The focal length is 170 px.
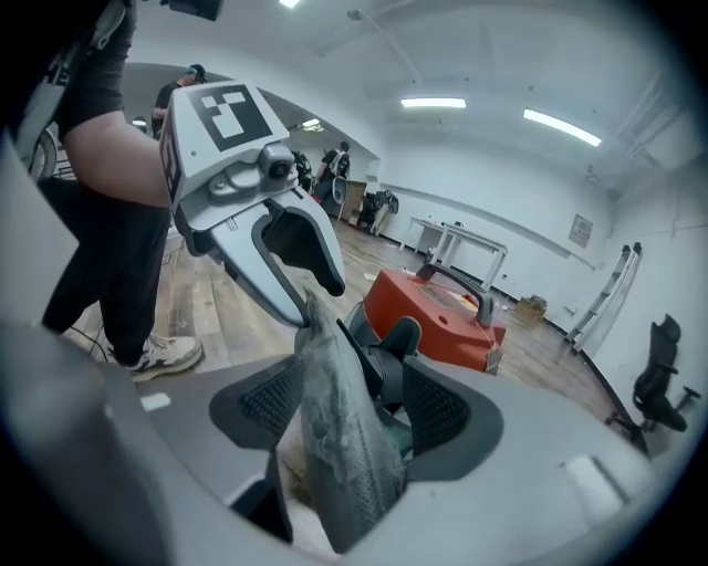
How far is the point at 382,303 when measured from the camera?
0.723 feet

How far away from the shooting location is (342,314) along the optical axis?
2.824 feet

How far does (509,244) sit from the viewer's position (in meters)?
2.697

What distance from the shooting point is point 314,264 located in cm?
15.1

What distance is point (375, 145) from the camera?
3597mm

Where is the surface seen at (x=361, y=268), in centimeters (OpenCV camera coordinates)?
(6.6, -7.2, 164.7)

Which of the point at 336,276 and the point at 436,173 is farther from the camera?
the point at 436,173

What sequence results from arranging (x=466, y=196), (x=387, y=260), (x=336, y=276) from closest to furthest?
(x=336, y=276) → (x=387, y=260) → (x=466, y=196)

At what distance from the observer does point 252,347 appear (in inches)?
19.73

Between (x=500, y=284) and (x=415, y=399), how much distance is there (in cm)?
423.9

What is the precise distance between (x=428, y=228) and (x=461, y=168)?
1577 millimetres

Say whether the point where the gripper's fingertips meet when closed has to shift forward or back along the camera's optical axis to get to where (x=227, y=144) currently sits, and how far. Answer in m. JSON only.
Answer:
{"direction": "back", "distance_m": 0.029}

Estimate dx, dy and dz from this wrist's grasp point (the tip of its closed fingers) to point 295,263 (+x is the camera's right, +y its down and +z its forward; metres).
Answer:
(-0.053, -0.065, 0.061)

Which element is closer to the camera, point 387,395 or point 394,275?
point 387,395

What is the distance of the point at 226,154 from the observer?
77 millimetres

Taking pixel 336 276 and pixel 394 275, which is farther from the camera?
pixel 394 275

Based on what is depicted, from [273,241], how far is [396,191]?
4.418 meters

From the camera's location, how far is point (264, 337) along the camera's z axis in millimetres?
562

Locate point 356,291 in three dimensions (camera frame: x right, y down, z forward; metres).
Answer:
(0.016, 0.112, 1.161)

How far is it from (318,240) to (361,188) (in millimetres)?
4845

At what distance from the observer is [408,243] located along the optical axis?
12.709 feet

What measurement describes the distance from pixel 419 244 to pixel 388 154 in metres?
2.590

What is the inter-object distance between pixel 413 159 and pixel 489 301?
457.8cm

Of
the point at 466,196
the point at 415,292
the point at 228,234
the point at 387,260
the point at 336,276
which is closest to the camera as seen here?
the point at 228,234

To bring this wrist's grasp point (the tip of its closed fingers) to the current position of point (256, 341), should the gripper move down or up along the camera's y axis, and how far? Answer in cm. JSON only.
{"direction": "down", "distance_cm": 18.4}

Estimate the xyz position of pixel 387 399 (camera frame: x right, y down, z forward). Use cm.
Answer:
(3.1, 11.6, 13.4)

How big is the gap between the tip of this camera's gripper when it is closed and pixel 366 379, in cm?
5.3
